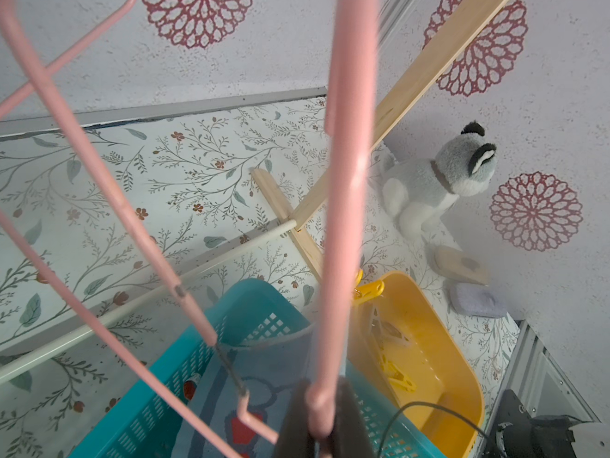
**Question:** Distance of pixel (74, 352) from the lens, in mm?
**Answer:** It's about 335 millimeters away.

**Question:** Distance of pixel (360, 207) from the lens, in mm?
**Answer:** It's about 59 millimeters away.

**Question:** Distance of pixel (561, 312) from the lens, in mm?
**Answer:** It's about 666 millimeters away.

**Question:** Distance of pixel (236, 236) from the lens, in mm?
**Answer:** It's about 468 millimeters away.

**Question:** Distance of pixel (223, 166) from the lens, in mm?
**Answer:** It's about 512 millimeters away.

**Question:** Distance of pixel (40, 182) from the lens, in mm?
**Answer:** It's about 389 millimeters away.

